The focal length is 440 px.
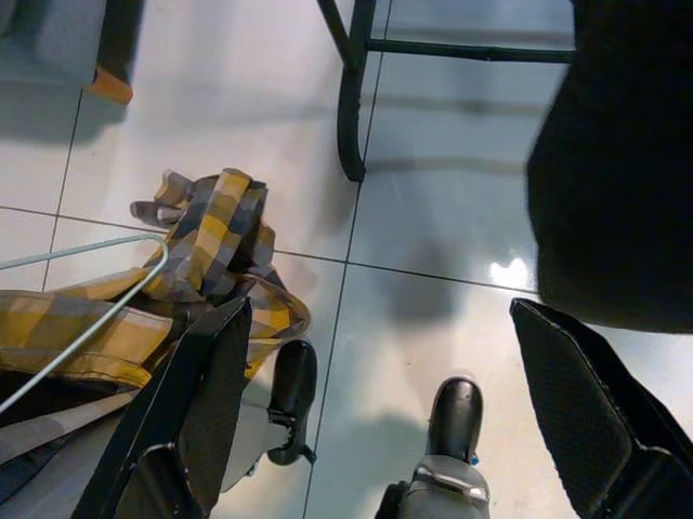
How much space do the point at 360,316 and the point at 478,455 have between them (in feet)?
0.860

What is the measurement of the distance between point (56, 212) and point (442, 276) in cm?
71.1

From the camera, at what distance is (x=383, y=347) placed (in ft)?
2.202

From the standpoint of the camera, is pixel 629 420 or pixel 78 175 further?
pixel 78 175

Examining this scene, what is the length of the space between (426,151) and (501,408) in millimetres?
398

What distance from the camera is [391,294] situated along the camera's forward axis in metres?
0.677

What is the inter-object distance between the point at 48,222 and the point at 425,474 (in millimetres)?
810

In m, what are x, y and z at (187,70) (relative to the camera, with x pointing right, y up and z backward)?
(-0.281, 0.325, -0.792)

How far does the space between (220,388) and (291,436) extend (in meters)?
0.605

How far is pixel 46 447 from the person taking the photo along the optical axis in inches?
11.21

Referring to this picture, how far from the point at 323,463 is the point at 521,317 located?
64.9cm

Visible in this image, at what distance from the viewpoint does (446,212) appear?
670 millimetres

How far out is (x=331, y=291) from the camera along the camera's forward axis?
697 mm

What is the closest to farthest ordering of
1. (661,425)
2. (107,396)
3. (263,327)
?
1. (661,425)
2. (107,396)
3. (263,327)

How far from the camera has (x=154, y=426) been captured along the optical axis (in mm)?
68

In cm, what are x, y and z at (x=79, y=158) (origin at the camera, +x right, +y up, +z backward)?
(-49.3, 17.3, -82.1)

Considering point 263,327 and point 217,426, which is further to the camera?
point 263,327

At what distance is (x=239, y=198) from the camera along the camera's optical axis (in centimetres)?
64.1

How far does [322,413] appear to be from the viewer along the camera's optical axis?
0.681 meters

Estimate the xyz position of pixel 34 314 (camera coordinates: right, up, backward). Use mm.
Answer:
(-260, -53, -369)

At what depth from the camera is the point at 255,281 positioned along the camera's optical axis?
0.603 m

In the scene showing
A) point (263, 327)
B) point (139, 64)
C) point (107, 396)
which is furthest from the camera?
point (139, 64)

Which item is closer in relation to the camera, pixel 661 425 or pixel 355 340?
pixel 661 425
